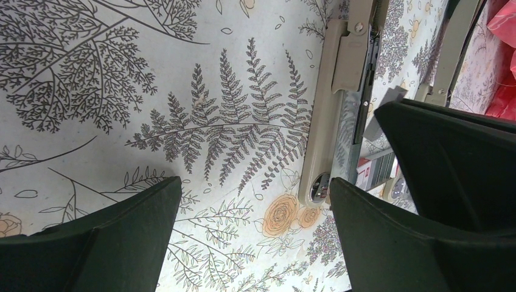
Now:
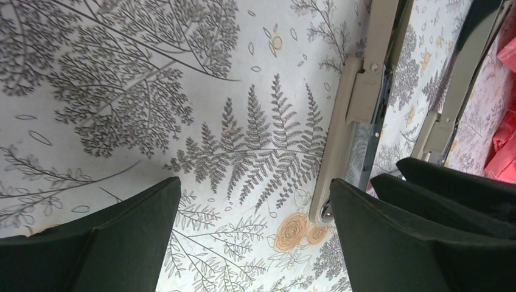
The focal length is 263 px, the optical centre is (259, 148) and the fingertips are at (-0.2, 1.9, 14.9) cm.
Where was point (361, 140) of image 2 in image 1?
[350, 115]
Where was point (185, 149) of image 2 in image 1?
[151, 123]
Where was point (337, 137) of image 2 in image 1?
[323, 110]
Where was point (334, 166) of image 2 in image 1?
[322, 143]
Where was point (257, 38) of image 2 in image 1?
out of view
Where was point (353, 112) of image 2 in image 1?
[339, 79]
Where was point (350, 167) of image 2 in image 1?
[340, 145]
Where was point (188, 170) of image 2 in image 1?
[157, 147]
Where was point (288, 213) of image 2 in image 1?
[275, 195]
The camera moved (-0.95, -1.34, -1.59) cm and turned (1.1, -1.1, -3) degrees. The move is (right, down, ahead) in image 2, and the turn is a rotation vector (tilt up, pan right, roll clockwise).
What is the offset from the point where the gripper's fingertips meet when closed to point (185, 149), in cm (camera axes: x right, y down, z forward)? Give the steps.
In image 1: (151, 123)
Lens distortion: small
Without the rotation = (151, 123) rotated by (-1.1, 1.1, 3) degrees = (158, 123)
Parallax in x = 158 - 185 = -27 px
Pixels from centre = 158 - 259 = -101 px
Depth = (focal length * move right - pixels from centre * move ahead) / parallax = (263 * (-0.95) - (-101) * (-1.59)) / (-27) = (-249.85 - 160.59) / (-27) = -410.44 / (-27) = 15.2 cm
Right of the camera = (x - centre x) * depth / focal length = (185 - 259) * 15.2 / 263 = -4.3 cm
Down from the camera = (y - centre y) * depth / focal length = (149 - 148) * 15.2 / 263 = 0.1 cm
From the fingertips = (right, down, depth) - fingertips = (-4.3, 0.1, 15.2) - (-0.2, 1.9, 14.9) = (-4.1, -1.8, 0.3) cm
If I closed now, would that point be between the fingertips? no
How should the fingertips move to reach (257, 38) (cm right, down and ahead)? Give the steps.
In image 1: out of view, so can't triangulate
Depth ≈ 15.2 cm
Right of the camera = (x - centre x) * depth / focal length = (257 - 259) * 15.2 / 263 = -0.1 cm
Down from the camera = (y - centre y) * depth / focal length = (38 - 148) * 15.2 / 263 = -6.4 cm
From the fingertips = (right, down, depth) - fingertips = (-0.1, -6.4, 15.2) - (-0.2, 1.9, 14.9) = (0.1, -8.3, 0.3) cm
If I closed now, would that point be between the fingertips? no
